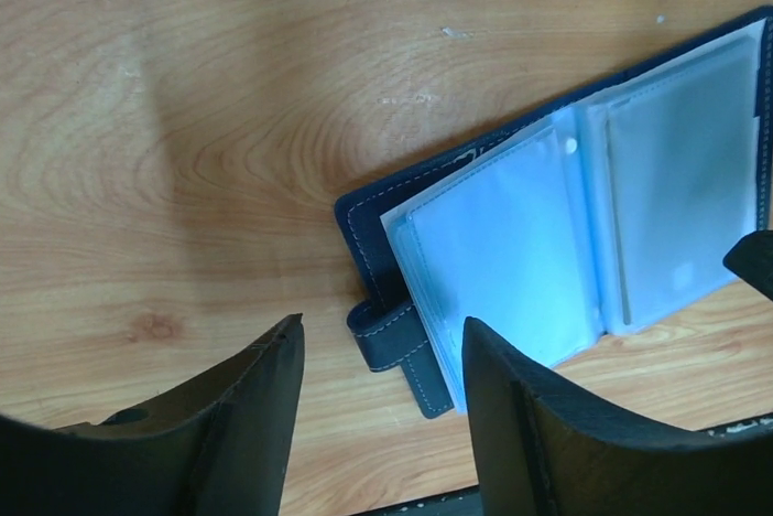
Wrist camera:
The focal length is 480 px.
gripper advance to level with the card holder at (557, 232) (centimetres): 2.9
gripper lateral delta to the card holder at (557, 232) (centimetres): right 5.8
